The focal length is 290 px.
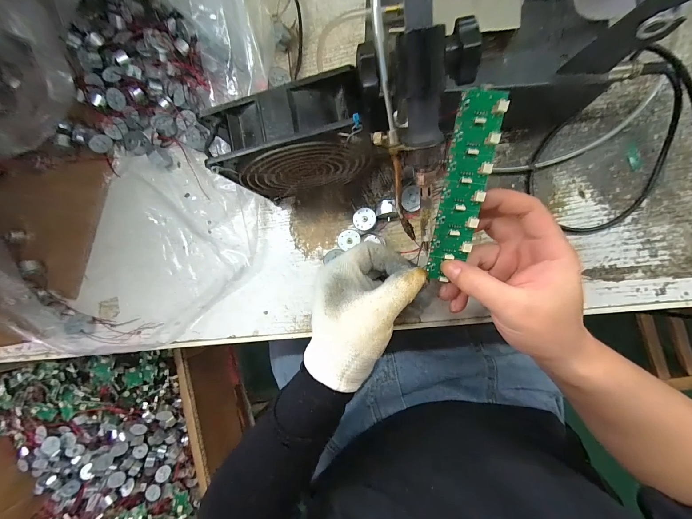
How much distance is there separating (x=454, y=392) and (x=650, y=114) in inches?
14.12

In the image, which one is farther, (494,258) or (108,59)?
(108,59)

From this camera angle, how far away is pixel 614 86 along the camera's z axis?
274 mm

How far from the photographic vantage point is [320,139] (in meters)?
0.213

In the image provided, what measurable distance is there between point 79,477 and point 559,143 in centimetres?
81.5

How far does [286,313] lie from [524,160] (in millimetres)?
287

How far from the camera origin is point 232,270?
0.324m

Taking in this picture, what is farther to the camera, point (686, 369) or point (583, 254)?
point (686, 369)

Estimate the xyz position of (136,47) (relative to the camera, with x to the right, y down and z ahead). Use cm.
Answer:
(-24.2, -24.5, 34.0)

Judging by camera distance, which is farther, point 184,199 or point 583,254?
point 184,199

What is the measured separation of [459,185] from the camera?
21.9cm

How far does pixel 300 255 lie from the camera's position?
1.054ft

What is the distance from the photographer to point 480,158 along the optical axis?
212 millimetres

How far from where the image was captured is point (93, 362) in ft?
1.483

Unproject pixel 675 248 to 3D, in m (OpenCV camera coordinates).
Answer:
(0.292, -0.010, 0.261)

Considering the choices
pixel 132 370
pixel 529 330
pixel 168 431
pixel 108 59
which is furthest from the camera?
pixel 168 431

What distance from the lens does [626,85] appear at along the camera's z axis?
273mm

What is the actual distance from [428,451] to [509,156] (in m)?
0.326

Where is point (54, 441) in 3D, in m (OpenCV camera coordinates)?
(-0.435, 0.271, 0.438)

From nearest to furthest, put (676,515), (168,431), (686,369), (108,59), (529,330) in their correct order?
1. (529,330)
2. (676,515)
3. (108,59)
4. (168,431)
5. (686,369)

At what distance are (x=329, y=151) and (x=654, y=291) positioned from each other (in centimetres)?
31.1

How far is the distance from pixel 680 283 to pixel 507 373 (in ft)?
0.621

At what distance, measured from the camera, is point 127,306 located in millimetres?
350
